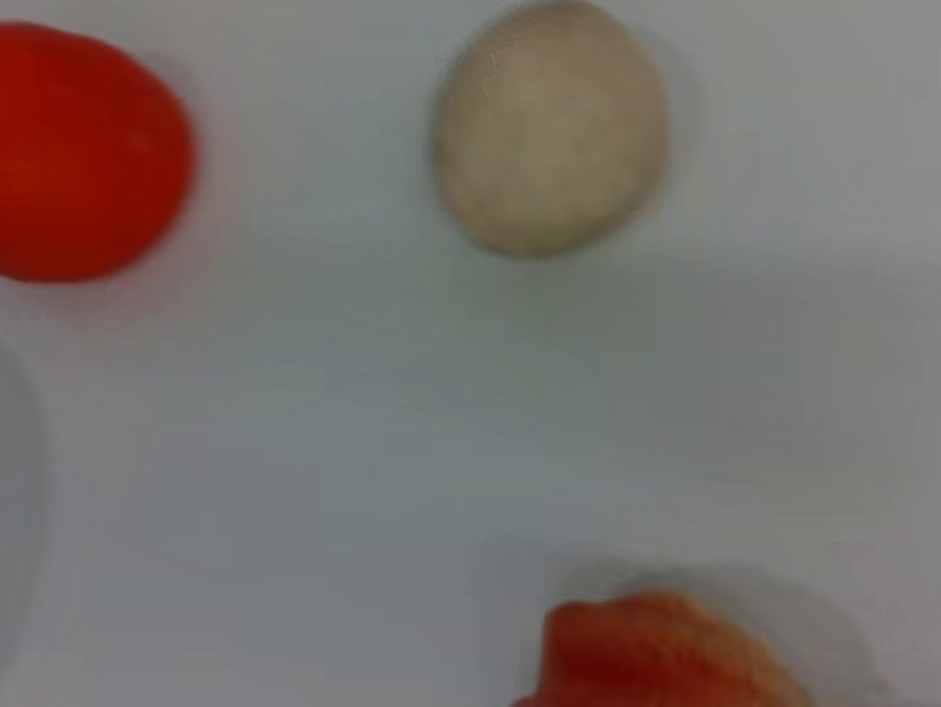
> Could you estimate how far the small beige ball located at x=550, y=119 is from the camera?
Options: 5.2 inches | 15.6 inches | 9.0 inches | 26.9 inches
9.0 inches
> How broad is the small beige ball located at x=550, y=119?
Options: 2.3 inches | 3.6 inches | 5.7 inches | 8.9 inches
2.3 inches
